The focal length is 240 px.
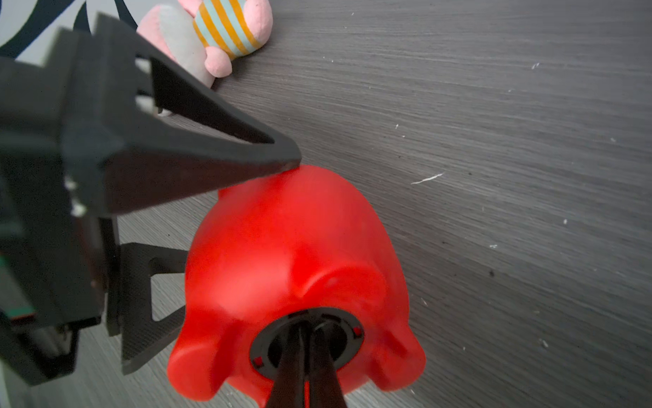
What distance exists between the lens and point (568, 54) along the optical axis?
18.8 cm

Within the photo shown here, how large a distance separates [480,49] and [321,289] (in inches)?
9.86

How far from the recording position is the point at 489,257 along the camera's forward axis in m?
0.155

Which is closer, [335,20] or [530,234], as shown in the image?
[530,234]

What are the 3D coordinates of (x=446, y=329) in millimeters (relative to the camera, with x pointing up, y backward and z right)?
(-72, -149, 74)

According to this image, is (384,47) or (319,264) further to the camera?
(384,47)

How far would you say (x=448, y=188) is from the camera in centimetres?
17.9

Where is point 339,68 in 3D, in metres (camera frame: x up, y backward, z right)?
(0.142, -0.266, 0.015)

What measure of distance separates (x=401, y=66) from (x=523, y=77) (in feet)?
0.327

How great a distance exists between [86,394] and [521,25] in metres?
0.502

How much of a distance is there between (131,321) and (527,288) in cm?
22.0

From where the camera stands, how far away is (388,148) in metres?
0.209

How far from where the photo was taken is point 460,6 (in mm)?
242

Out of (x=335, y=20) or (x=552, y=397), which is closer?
(x=552, y=397)

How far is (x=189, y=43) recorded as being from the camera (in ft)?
0.891

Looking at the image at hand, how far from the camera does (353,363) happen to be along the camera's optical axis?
95mm

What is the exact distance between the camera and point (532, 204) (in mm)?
158

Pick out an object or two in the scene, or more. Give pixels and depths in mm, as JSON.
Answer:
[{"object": "pink plush pig", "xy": [223, 28], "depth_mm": 280}, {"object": "red piggy bank", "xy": [292, 238], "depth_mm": 80}, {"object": "grey bench", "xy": [502, 135], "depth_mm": 181}, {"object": "belly plug", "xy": [264, 338], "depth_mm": 80}]
